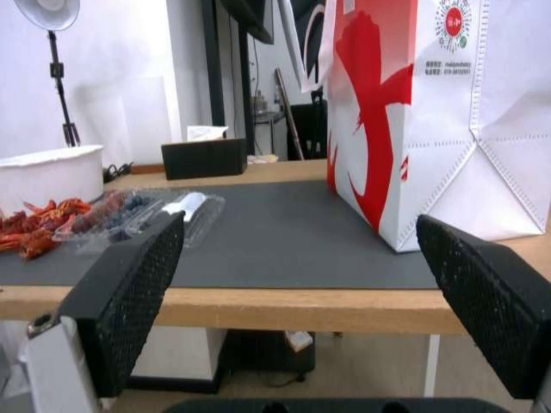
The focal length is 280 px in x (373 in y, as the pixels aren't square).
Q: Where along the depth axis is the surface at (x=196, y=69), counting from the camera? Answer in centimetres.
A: I'd say 107.1 centimetres.
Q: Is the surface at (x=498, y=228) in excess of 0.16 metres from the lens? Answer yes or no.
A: yes
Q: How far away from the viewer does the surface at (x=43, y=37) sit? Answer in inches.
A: 37.3 inches or so.
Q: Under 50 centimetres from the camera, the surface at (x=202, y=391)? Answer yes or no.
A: no
